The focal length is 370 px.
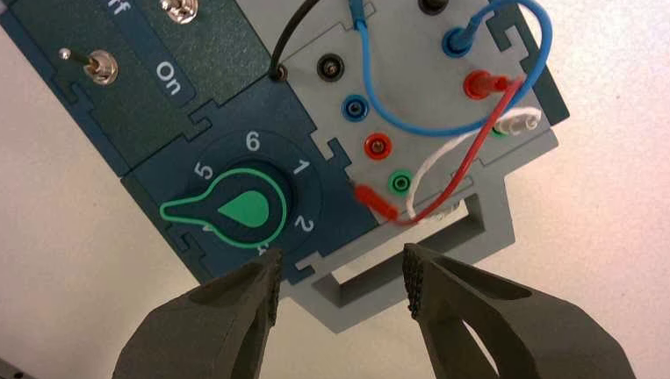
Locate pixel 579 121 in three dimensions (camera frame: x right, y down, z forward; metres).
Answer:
(0.172, -0.048, 0.270)

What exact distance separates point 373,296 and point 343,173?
0.247 feet

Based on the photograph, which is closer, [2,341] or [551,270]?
[551,270]

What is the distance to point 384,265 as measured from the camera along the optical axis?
23.2cm

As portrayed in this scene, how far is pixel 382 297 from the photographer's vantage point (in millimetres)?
216

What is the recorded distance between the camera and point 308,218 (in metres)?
0.204

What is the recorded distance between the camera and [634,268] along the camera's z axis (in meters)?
0.297

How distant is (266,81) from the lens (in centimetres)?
18.6

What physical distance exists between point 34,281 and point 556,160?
1.467 ft

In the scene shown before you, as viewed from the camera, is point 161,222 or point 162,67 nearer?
point 162,67

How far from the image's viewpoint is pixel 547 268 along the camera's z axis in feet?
0.984

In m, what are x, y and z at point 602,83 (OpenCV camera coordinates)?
(0.183, -0.072, 0.263)

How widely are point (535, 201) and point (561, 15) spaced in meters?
0.129

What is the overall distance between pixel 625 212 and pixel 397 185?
8.12 inches

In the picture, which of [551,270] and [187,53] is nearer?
[187,53]

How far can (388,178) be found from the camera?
197 mm

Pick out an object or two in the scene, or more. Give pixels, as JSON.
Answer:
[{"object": "red wire", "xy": [471, 153]}]

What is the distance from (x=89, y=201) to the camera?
29.9cm
